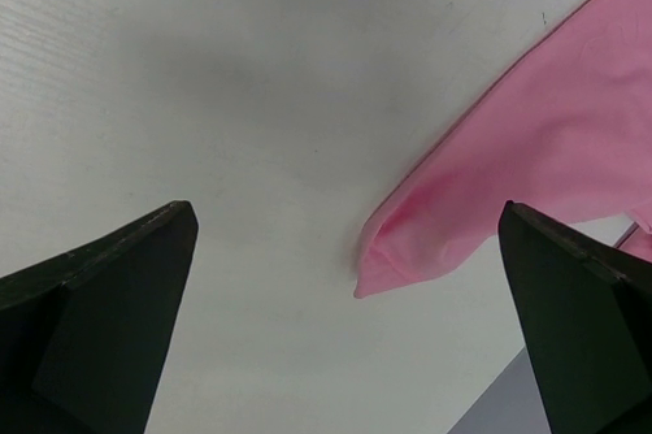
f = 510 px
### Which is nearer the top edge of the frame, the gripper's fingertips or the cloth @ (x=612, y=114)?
the cloth @ (x=612, y=114)

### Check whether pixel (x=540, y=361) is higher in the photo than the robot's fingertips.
no

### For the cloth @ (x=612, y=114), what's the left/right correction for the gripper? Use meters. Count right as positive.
+0.135

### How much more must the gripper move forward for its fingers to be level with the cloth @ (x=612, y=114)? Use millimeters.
97

